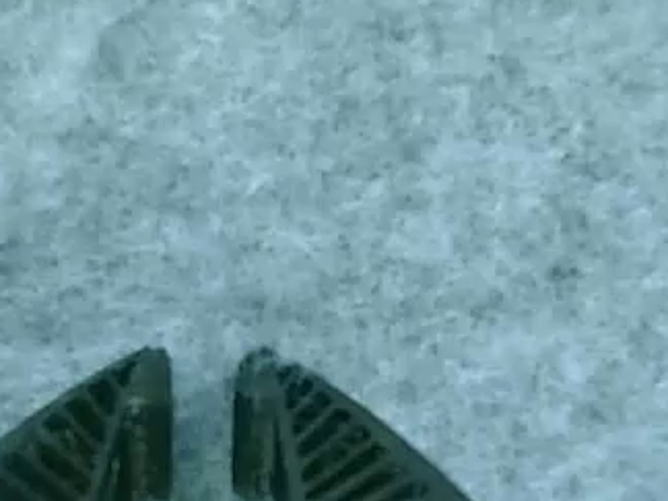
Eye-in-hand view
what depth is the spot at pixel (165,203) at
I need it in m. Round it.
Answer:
about 0.12 meters
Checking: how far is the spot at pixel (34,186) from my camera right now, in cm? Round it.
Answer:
about 12 centimeters
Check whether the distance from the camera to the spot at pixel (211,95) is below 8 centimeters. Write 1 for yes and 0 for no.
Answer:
0
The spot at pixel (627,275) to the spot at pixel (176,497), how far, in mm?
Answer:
about 67 millimeters
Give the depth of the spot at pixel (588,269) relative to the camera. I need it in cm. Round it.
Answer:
about 13 centimeters
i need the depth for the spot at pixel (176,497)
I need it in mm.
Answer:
about 120 millimeters
